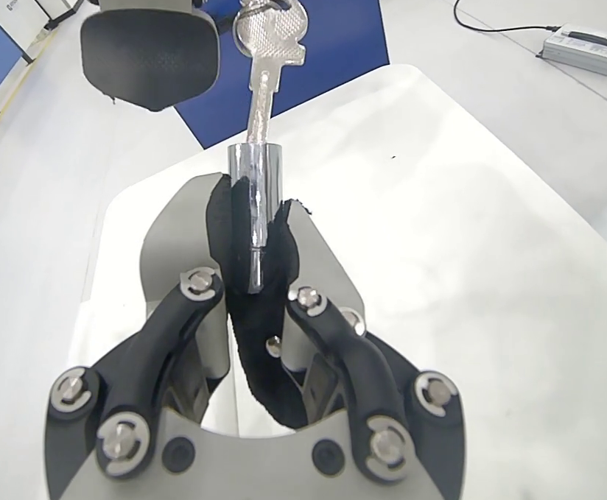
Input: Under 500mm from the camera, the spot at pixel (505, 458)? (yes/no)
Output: yes
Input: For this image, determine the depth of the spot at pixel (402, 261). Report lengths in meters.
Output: 0.394m from the camera.
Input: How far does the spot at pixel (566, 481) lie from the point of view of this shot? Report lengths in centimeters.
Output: I'd say 26.7cm.
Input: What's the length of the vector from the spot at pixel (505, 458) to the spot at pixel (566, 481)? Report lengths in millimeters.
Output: Approximately 39mm.
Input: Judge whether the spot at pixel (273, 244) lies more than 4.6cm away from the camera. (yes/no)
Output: yes
